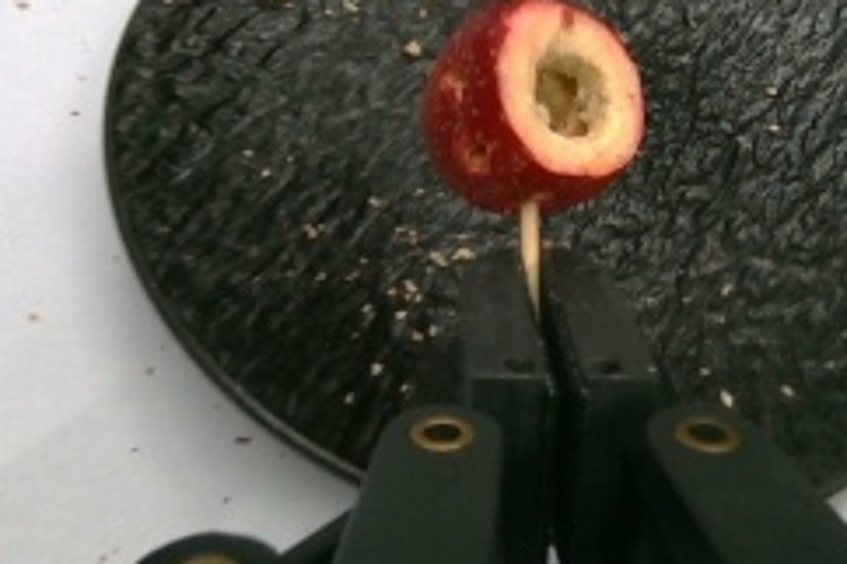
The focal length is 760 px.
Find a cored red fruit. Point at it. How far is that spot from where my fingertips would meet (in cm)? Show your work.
Where the fingertips would meet: at (521, 313), depth ≈ 11.2 cm
Cored red fruit: at (530, 110), depth ≈ 9.0 cm
Ahead = object depth - fingertip depth = 9.0 - 11.2 = -2.2 cm
Right of the fingertips ≈ -0.1 cm
Down from the fingertips ≈ -2.5 cm
Distance = √(ahead² + right² + down²) = √((-2.2)² + (-0.1)² + (-2.5)²) = 3.3 cm
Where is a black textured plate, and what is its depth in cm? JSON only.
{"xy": [782, 232], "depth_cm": 18.5}
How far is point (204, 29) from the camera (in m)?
0.185
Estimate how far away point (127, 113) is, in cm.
16.4
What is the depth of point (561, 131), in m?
0.096
